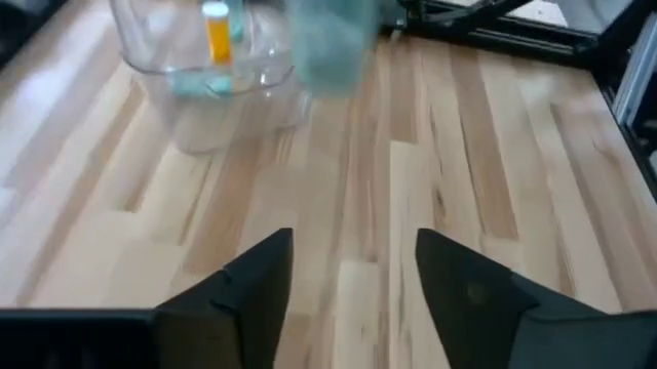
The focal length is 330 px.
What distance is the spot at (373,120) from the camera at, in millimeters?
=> 375 mm
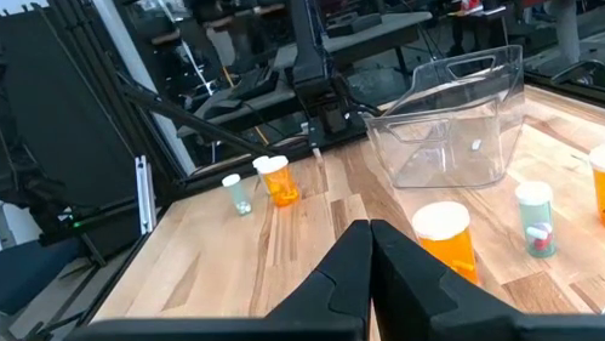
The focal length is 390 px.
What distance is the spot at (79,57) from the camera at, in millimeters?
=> 693 mm
